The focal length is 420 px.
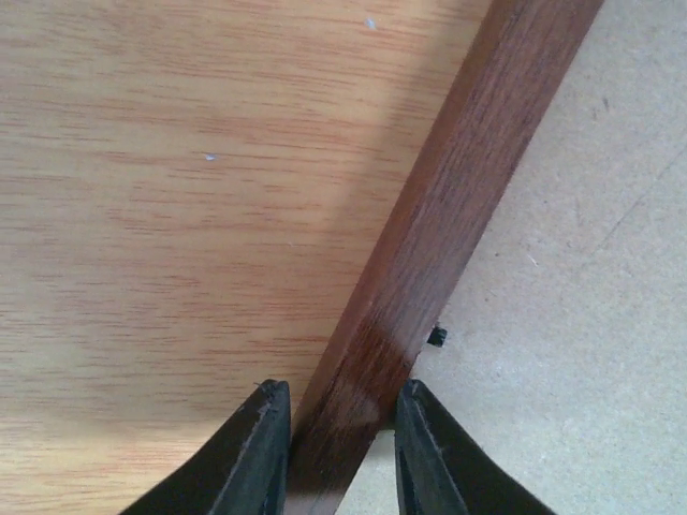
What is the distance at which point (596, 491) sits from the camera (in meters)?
0.117

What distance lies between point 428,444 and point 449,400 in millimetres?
41

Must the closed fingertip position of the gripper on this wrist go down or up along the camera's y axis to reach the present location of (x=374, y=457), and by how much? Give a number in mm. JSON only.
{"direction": "down", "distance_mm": 19}

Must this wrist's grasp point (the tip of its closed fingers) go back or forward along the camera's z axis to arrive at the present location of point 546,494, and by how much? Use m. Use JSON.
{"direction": "forward", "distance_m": 0.021}

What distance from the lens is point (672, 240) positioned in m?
0.102

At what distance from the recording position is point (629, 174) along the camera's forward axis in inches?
3.83

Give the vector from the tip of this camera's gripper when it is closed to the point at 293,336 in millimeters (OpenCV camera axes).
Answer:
(-12, -14, 4)

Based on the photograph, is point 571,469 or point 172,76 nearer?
point 172,76

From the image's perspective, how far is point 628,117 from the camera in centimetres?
9.4

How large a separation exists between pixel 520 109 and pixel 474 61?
1.3cm

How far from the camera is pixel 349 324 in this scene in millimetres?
91

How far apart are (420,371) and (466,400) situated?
0.60 inches

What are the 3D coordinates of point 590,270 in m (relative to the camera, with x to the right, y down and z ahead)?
(0.062, 0.004, 0.102)

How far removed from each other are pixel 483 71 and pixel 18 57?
0.090m

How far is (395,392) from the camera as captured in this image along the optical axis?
91 millimetres

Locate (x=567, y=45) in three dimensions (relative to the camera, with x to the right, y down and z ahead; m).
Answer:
(0.044, -0.040, 0.080)

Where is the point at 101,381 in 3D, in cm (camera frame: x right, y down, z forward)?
(-5.6, 3.0, 9.8)

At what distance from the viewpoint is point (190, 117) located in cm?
8.7

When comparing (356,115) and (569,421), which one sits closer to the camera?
(356,115)

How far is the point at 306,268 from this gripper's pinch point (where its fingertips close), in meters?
0.032

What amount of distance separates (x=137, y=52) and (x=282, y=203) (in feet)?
0.136

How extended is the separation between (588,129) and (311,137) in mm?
62

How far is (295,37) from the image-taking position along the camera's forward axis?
0.280 feet

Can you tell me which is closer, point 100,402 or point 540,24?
point 540,24

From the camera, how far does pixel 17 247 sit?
9.0 cm
